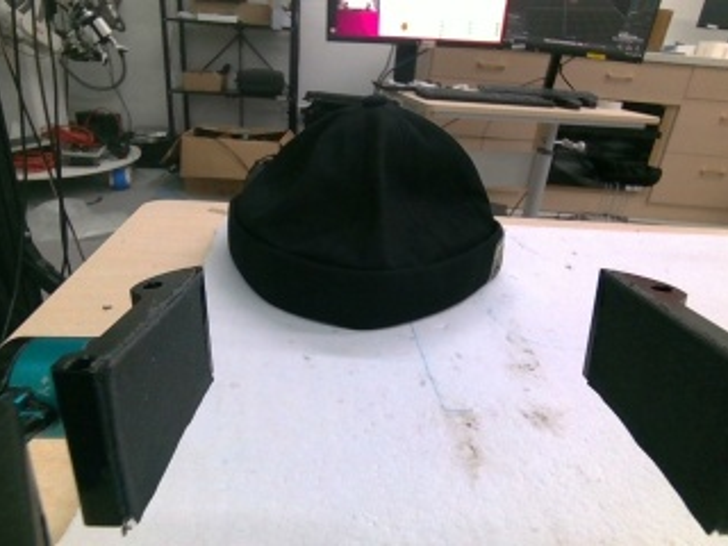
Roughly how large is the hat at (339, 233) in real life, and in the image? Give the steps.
Real size ≈ 17.7 cm
Edge pixels: (245, 278), (477, 169)
Apparent size = √((477 - 245)² + (278 - 169)²) = 256 px
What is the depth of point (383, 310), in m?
0.279
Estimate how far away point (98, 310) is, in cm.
31.0
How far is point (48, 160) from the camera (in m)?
2.327
